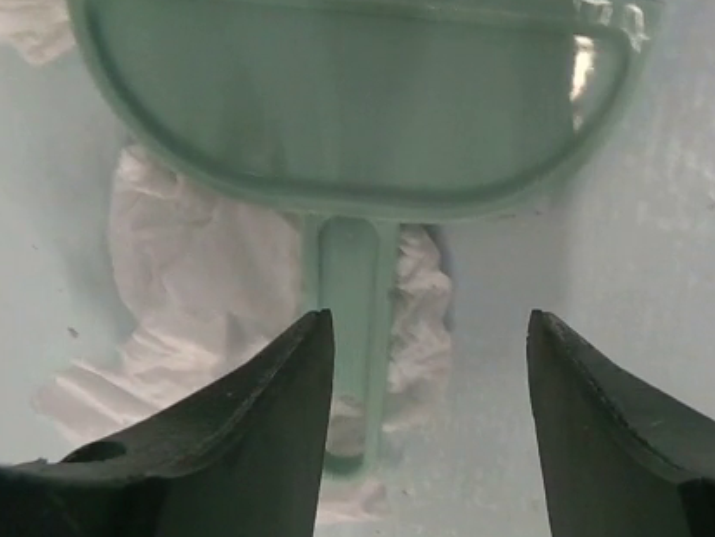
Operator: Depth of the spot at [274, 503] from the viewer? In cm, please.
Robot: Roughly 9.9 centimetres
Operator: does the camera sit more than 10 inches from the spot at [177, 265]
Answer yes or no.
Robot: No
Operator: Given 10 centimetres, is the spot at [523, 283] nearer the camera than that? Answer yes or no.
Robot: No
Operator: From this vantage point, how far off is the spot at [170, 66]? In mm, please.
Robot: Roughly 150 millimetres
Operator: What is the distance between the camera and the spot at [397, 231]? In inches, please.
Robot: Roughly 6.2 inches
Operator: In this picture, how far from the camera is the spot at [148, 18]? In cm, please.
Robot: Roughly 14.5 centimetres
